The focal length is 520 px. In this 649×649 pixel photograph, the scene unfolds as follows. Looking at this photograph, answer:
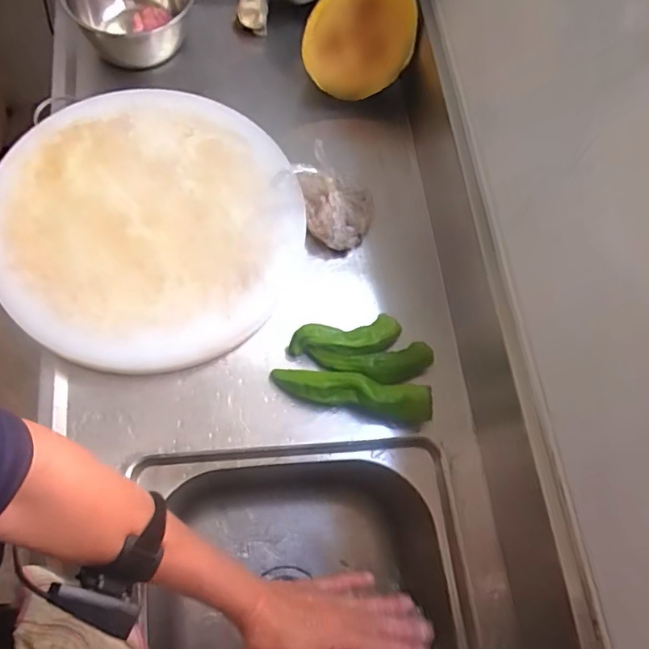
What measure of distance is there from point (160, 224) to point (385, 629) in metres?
0.55

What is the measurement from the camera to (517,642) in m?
0.61

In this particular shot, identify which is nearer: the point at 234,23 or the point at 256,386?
the point at 256,386

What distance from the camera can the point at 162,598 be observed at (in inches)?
25.69

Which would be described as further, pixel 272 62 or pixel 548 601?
pixel 272 62

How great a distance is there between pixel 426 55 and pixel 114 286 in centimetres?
51.3

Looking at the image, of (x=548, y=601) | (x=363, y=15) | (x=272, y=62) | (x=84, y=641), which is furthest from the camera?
(x=272, y=62)

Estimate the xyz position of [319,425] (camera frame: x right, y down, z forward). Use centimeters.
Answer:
(-1.0, 12.4, 62.1)

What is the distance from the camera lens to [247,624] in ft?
1.37

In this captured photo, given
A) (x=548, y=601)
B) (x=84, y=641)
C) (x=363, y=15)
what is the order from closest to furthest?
(x=84, y=641), (x=548, y=601), (x=363, y=15)

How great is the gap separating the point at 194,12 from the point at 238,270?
462 millimetres

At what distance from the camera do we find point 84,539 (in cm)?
34.2

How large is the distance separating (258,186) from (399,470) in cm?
40.2

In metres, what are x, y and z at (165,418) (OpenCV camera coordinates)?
(-0.193, 0.114, 0.592)

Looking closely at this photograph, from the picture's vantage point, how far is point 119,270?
0.64 meters

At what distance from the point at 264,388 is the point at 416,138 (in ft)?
1.43

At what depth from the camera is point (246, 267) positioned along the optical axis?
65.2 cm

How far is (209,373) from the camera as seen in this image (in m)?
0.63

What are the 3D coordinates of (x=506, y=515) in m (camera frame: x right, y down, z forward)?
(0.228, 0.249, 0.686)

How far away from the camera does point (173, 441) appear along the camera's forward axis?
581mm

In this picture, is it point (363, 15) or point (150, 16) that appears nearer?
point (363, 15)

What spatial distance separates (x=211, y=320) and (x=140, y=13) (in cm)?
55.2

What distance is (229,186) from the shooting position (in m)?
0.71
